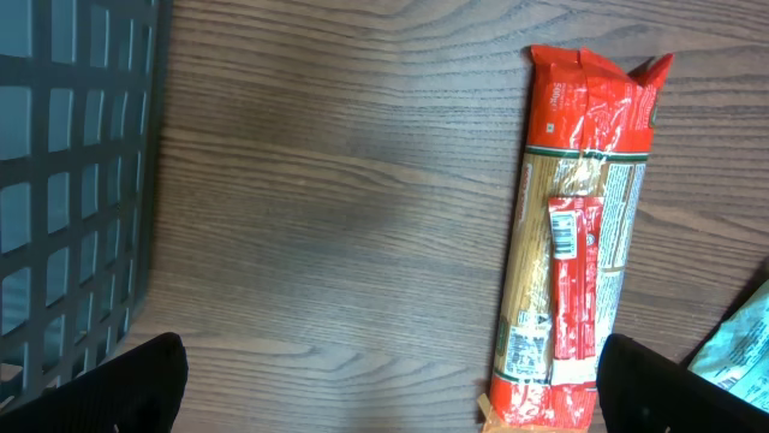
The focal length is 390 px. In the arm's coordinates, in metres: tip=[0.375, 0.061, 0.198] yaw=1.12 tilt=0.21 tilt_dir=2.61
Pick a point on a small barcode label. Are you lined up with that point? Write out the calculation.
Small barcode label: pixel (561, 218)
Spot straight below the gripper: (381, 195)
Error right in the image ≈ 0.119 m
Error up in the image ≈ -0.006 m
Image right, in the arm's axes = (cos(yaw), sin(yaw)) = (cos(1.12), sin(1.12)) = (0.436, 0.900)
Image up, in the arm's axes = (-sin(yaw), cos(yaw)) = (-0.900, 0.436)
Move = error right × image right + error up × image up = 0.119 × (0.436, 0.900) + (-0.006) × (-0.900, 0.436) = (0.057, 0.104) m
New position = tip + move = (0.375, 0.061) + (0.057, 0.104) = (0.432, 0.165) m
Length of the move = √(0.057² + 0.104²) = 0.119 m
Lined up (within 0.02 m)? 0.119 ≥ 0.02, so no
